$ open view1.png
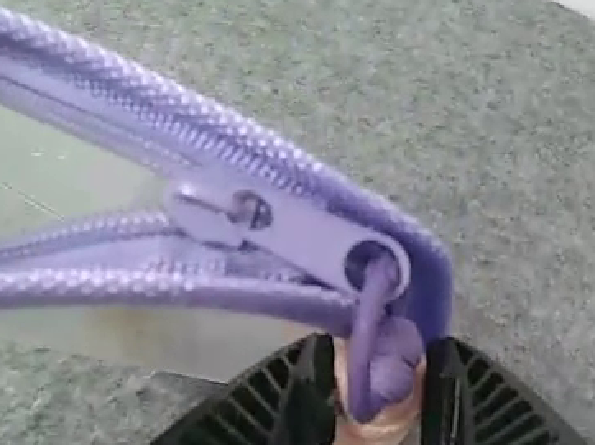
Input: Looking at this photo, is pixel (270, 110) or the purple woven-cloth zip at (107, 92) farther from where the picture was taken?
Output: pixel (270, 110)
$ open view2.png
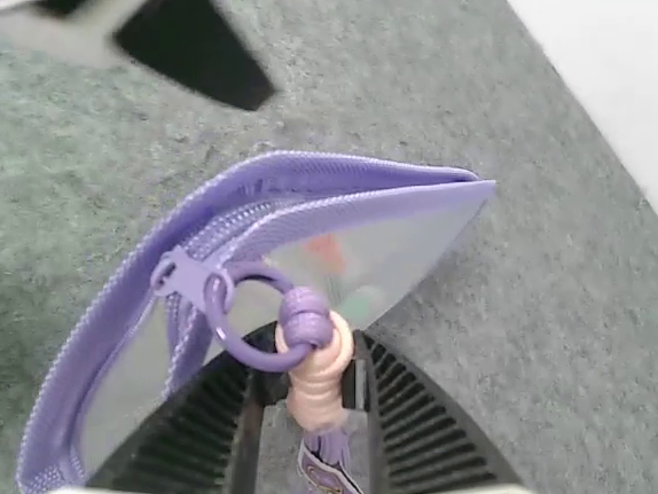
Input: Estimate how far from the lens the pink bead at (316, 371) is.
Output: 11.4 centimeters
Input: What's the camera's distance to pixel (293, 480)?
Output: 29.0 centimeters
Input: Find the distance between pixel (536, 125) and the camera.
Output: 42.9 centimeters
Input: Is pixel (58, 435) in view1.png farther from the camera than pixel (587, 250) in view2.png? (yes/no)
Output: no
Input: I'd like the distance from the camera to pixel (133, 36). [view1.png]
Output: 37.4 centimeters
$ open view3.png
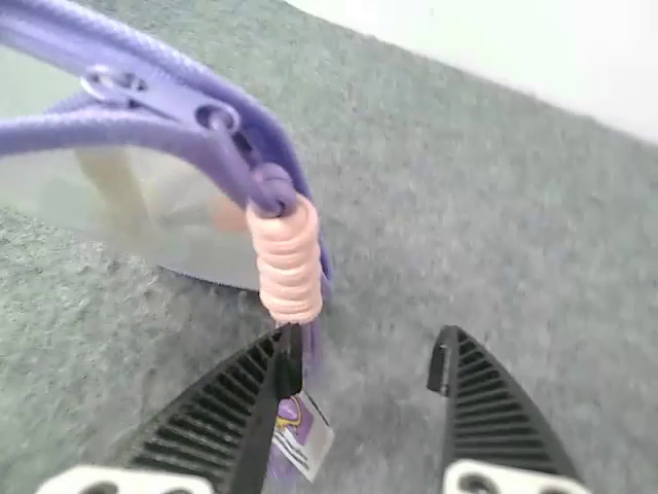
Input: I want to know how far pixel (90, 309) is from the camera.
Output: 26.3 centimeters
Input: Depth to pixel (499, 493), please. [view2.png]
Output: 7.5 centimeters
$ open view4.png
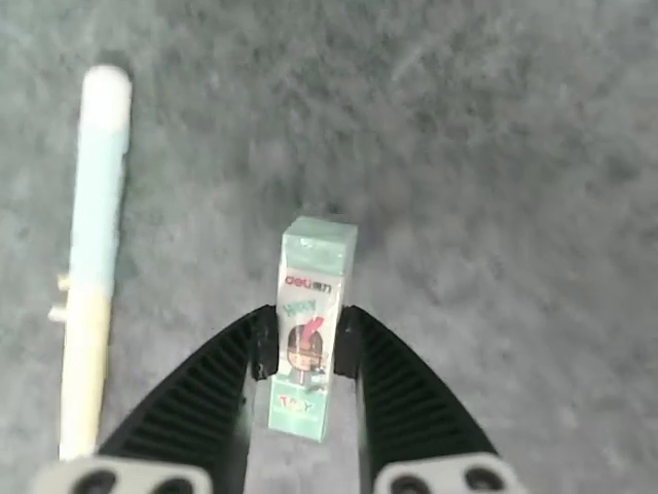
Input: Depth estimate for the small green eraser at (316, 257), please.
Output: 11.7 centimeters
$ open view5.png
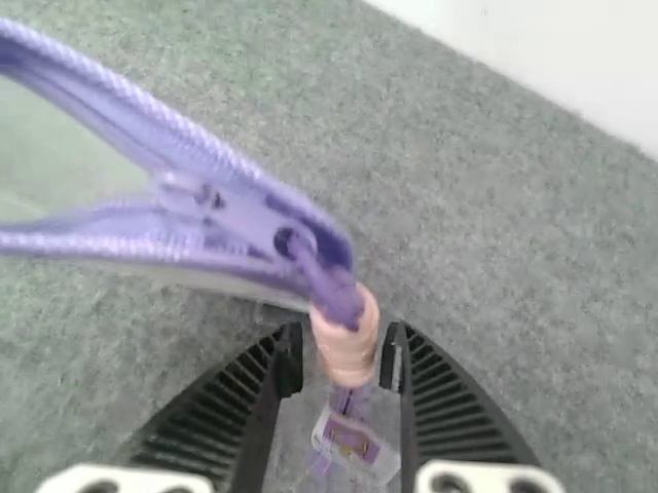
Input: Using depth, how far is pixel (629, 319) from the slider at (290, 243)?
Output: 27.9 centimeters
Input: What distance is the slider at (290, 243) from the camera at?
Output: 11.7 centimeters
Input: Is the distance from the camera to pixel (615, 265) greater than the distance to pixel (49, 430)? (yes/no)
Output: yes
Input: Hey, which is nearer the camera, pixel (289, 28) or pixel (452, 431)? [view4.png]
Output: pixel (452, 431)
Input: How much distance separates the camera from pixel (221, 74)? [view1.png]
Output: 36.2 centimeters
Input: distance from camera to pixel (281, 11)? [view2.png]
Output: 38.5 centimeters
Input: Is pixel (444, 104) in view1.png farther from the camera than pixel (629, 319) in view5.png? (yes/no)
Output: yes
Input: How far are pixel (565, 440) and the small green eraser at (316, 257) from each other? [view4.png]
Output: 11.3 centimeters
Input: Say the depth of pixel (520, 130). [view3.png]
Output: 37.6 centimeters
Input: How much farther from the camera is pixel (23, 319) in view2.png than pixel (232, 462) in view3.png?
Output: 19.6 centimeters
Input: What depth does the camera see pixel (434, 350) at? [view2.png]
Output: 33.9 centimeters
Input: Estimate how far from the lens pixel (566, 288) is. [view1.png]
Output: 29.7 centimeters
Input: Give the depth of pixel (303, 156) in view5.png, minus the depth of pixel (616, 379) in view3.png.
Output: 5.5 centimeters
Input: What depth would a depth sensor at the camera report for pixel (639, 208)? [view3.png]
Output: 34.4 centimeters
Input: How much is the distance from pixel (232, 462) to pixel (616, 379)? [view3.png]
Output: 26.5 centimeters
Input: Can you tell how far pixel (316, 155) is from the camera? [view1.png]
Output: 33.6 centimeters
